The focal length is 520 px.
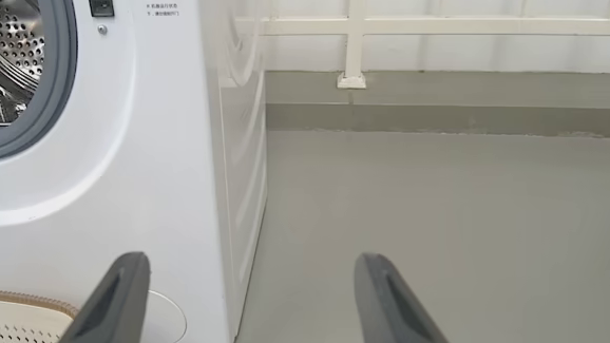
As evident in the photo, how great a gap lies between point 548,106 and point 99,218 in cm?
107.0

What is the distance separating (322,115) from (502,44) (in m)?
0.527

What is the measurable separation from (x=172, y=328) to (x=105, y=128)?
27.3 cm

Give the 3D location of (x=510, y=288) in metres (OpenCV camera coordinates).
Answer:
(0.298, 0.174, 0.817)

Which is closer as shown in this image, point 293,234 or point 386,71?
point 293,234

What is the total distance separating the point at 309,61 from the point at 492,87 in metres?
0.460

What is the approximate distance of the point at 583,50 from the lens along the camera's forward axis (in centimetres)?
144.6

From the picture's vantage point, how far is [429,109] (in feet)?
4.246

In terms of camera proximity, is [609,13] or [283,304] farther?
[609,13]

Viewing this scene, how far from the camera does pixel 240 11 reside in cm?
61.1

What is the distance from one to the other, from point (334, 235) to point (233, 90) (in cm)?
40.5

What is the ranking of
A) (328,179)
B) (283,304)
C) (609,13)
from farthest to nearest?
(609,13) > (328,179) > (283,304)

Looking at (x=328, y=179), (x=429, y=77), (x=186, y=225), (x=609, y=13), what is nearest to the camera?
(x=186, y=225)

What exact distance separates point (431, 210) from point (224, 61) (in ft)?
1.957

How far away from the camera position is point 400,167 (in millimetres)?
1149

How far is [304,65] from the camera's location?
1441 mm

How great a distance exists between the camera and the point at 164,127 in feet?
1.612

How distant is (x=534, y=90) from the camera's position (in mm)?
1356

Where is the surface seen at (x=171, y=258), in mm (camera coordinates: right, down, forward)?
(-151, 97, 574)

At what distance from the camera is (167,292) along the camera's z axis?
60.2 cm

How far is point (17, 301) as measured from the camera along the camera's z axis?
0.582m

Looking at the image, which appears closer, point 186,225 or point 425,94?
point 186,225

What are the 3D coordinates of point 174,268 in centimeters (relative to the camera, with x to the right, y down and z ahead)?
(-15.0, 11.1, 58.3)
